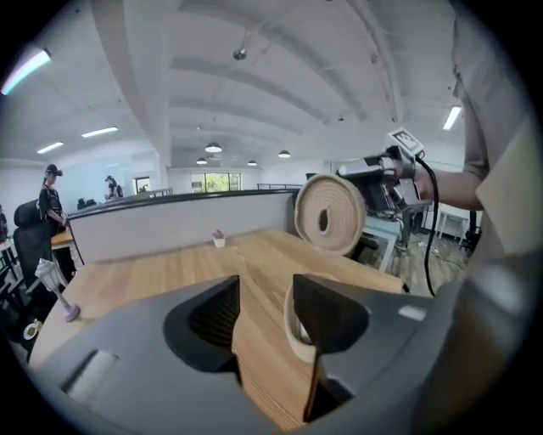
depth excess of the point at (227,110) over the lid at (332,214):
3.207m
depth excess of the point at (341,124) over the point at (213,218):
3.274m
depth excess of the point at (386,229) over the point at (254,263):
0.325m
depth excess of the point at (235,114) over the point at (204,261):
3.088m
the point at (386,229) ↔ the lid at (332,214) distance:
1.046m
